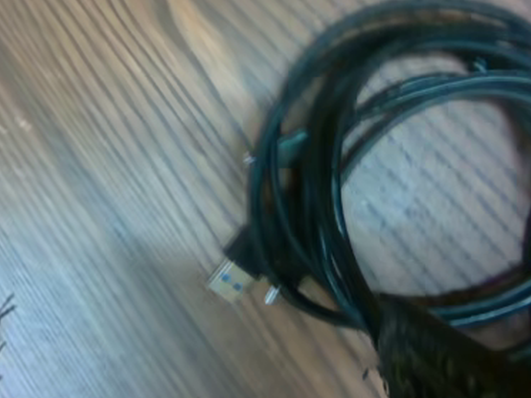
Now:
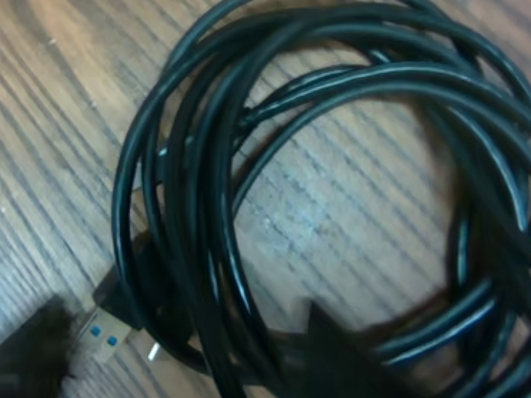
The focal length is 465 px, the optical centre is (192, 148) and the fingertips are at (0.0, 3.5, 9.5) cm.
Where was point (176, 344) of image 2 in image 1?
[291, 288]
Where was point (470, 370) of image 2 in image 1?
out of view
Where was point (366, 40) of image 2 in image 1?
[462, 52]
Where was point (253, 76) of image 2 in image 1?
[360, 85]
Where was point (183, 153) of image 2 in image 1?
[298, 145]
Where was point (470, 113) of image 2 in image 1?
out of view
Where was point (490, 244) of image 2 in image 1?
out of view
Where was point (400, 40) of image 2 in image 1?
[492, 54]
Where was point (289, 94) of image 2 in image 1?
[388, 100]
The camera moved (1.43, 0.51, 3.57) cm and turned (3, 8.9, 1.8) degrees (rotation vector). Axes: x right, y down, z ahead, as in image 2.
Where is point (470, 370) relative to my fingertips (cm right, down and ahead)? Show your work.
In image 1: out of view, so can't triangulate
Depth by eye ~ 12.8 cm
Right of the camera ~ 7.8 cm
Down from the camera ~ 6.2 cm
Offset = (right, down, depth) - fingertips = (7.8, 6.2, 12.8) - (0.0, 3.5, 9.5) = (7.8, 2.7, 3.3) cm
Would the fingertips close on that exact spot? no
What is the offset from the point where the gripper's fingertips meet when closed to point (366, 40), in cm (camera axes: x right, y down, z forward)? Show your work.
In image 1: (462, 52)
Lens distortion: small
With the camera's turn undone = (462, 52) rotated by (-3, -8.9, -1.8) degrees = (368, 76)
Shift in y = 76 - 40 = 36 px
Pixels from centre = 76 - 148 = -72 px
Depth = (focal length * move down - pixels from centre * move ahead) / shift = (465 * 0.51 - (-72) * 3.57) / 36 = (237.15 - (-257.04)) / 36 = 494.19 / 36 = 13.7 cm
Right of the camera = (x - centre x) * depth / focal length = (366 - 192) * 13.7 / 465 = 5.1 cm
Down from the camera = (y - centre y) * depth / focal length = (40 - 148) * 13.7 / 465 = -3.2 cm
Offset = (right, down, depth) - fingertips = (5.1, -3.2, 13.7) - (0.0, 3.5, 9.5) = (5.1, -6.7, 4.2) cm
Would the fingertips close on that exact spot? no
